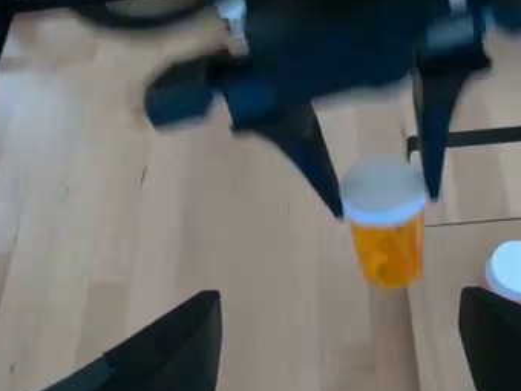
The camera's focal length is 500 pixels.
* **the orange bottle located at column 382, row 186 est. width (cm):** 3.6
* **the orange bottle located at column 382, row 186 z-depth (cm):** 25.1
